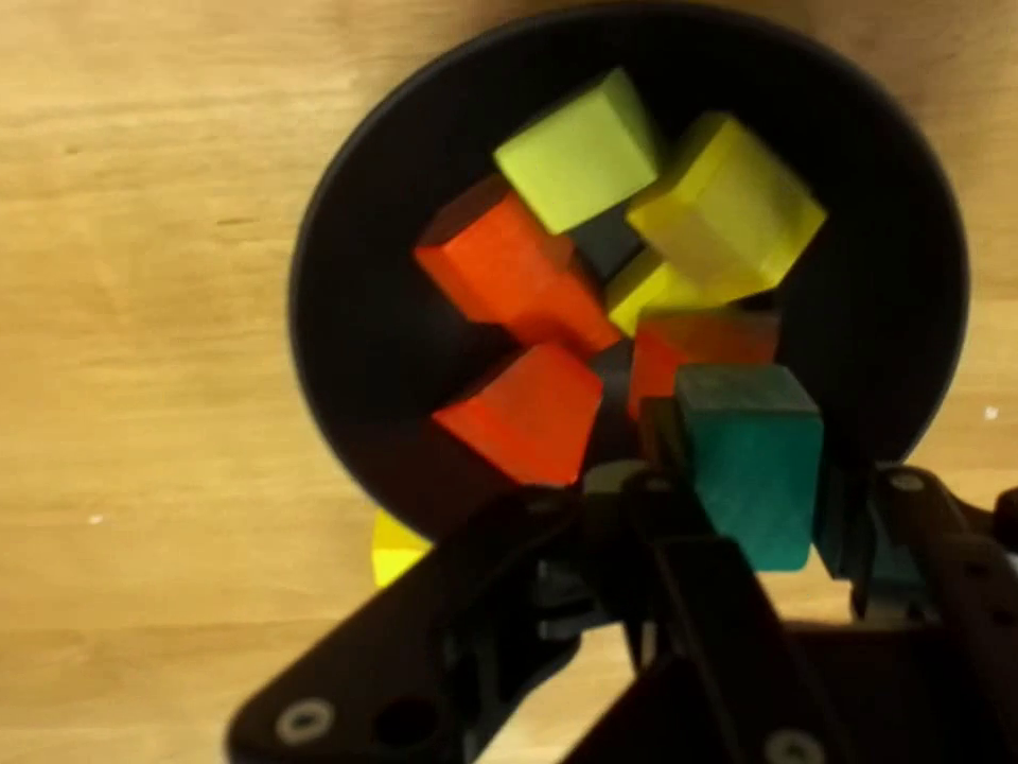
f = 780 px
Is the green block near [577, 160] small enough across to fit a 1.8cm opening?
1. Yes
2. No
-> 2
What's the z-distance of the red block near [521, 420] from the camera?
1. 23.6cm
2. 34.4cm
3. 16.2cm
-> 1
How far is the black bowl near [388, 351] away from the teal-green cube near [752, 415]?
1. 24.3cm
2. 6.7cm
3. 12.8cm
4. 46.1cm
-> 3
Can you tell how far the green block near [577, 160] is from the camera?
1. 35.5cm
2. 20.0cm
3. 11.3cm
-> 2
